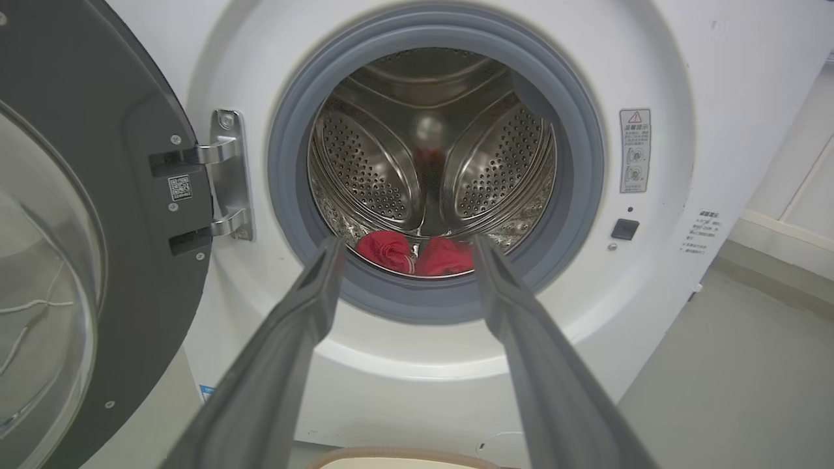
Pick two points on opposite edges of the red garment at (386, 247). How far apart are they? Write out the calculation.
Physical span ≈ 9.7 cm
Opposite edges: (361, 238), (413, 257)
Apparent span = √((413 - 361)² + (257 - 238)²) = 55 px
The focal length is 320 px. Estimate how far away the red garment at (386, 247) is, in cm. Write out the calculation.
Depth = focal length × physical span / apparent span = 320 × 9.7 / 55 = 56.4 cm
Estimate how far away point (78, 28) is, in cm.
18.8
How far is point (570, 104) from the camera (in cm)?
28.1
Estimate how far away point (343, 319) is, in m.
0.419
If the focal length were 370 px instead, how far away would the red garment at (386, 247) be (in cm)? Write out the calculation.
Depth = focal length × physical span / apparent span = 370 × 9.7 / 55 = 65.3 cm
